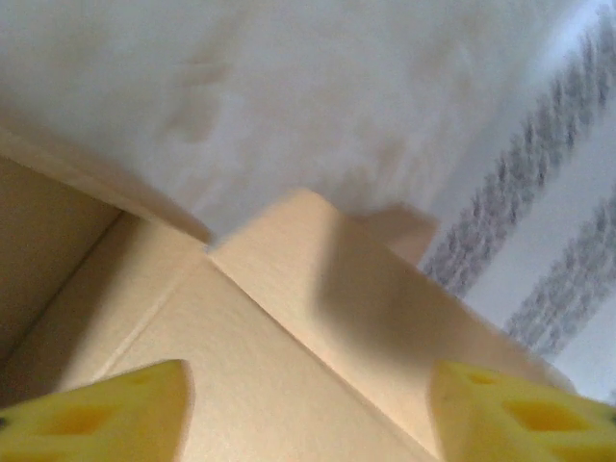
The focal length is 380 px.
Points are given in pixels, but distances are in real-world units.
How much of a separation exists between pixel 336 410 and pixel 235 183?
0.137 meters

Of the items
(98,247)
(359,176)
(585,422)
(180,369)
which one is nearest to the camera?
(585,422)

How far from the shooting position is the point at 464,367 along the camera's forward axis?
84 mm

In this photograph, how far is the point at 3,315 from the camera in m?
0.160

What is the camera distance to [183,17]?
14.6cm

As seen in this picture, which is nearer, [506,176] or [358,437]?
[358,437]

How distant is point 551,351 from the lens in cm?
48.7

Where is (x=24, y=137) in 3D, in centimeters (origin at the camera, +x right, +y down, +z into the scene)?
(-9.8, -3.4, 12.9)

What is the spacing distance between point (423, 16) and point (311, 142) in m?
0.123

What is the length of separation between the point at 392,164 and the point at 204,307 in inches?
10.47

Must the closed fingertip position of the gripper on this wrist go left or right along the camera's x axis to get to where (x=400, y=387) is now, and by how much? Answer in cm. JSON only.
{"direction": "right", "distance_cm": 3.2}

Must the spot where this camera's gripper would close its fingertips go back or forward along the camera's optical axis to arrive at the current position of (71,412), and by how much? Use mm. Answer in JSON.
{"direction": "back", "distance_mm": 24}

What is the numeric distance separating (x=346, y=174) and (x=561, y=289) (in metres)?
0.363

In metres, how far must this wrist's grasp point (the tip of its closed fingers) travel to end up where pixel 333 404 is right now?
0.052

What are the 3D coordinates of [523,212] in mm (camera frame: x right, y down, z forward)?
(292, -31, 510)

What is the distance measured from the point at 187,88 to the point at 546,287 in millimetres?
509

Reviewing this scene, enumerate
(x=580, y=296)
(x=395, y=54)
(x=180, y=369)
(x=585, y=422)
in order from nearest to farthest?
(x=585, y=422)
(x=180, y=369)
(x=395, y=54)
(x=580, y=296)

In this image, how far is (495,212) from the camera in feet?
1.726

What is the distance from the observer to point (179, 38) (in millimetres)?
150

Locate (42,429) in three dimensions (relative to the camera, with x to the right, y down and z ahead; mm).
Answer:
(-44, 32, 62)

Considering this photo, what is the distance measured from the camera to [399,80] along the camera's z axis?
29.0 cm

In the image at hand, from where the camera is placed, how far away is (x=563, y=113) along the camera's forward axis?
490 millimetres

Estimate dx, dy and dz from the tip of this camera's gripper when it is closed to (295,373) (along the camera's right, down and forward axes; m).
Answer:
(-0.006, 0.017, 0.048)

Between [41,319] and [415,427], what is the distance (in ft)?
0.554

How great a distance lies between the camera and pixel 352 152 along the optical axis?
0.300 meters

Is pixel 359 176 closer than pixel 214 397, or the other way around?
pixel 214 397

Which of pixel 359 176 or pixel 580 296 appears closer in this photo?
pixel 359 176
